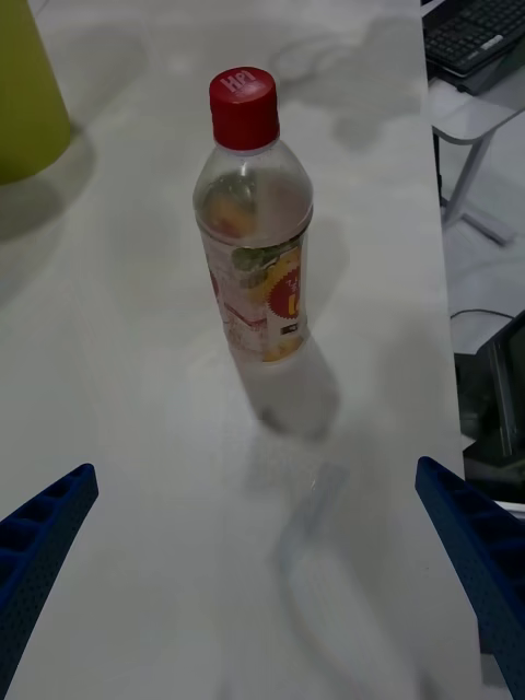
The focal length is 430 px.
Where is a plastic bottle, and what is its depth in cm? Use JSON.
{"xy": [252, 208], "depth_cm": 21.7}
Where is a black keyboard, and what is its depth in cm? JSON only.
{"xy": [475, 35], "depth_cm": 83.3}
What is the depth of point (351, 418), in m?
0.329
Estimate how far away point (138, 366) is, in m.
0.361
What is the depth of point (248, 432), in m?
0.328
